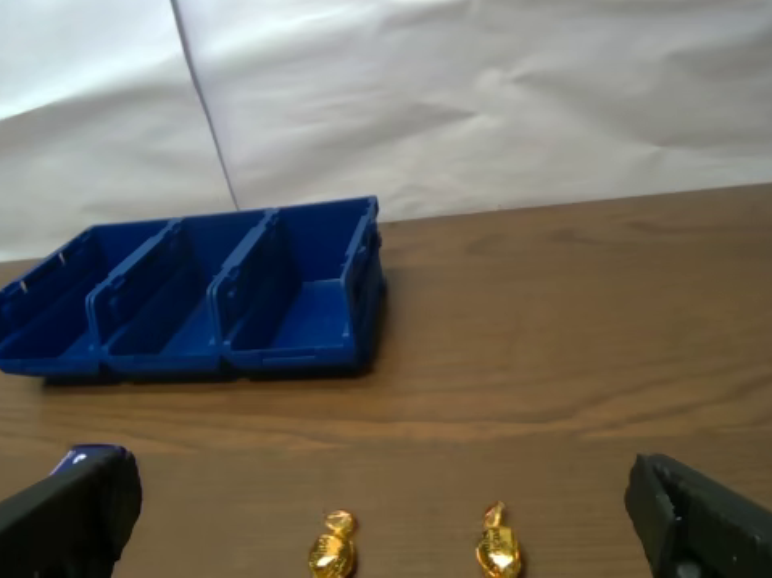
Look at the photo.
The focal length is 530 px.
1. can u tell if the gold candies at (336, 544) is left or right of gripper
left
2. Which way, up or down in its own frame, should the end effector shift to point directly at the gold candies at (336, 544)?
down
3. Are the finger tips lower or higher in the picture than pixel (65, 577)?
higher
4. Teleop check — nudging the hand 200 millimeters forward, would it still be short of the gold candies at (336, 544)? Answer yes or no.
no
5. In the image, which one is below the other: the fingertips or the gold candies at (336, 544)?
the gold candies at (336, 544)
